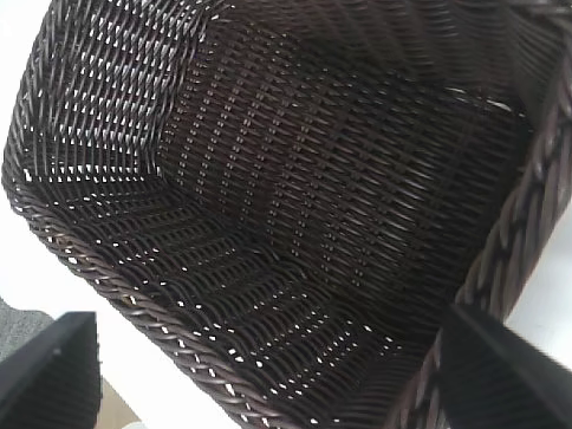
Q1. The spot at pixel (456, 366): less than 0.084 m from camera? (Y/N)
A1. N

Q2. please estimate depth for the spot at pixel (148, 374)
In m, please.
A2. 0.390 m

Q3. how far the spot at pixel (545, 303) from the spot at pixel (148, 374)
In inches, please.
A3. 9.5 in

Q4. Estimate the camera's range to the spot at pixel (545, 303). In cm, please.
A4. 27.2 cm

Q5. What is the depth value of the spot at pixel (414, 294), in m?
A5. 0.296 m

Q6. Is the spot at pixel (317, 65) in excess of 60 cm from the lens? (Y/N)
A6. N

